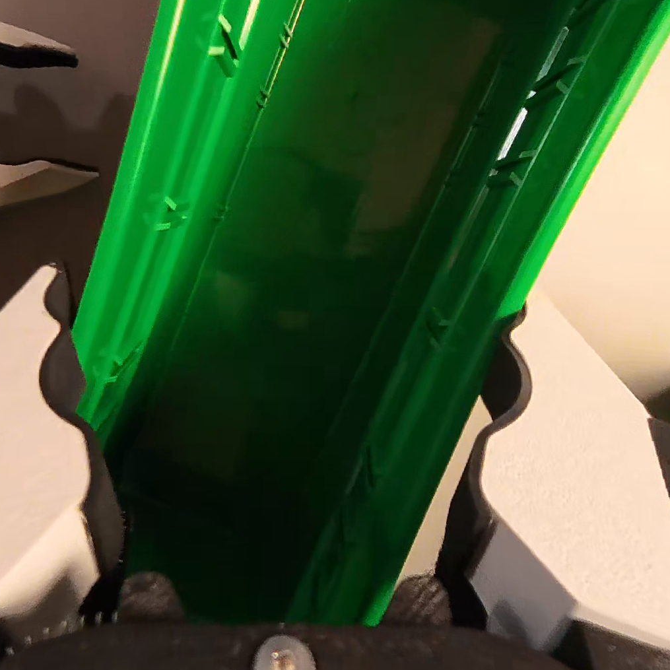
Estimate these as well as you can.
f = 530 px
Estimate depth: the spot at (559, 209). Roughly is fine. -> around 12 cm
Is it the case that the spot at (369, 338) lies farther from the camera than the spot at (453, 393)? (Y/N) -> Y
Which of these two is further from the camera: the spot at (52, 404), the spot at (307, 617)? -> the spot at (307, 617)
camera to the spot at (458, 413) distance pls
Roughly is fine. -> around 13 cm
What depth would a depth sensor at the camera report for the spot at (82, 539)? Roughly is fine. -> around 7 cm
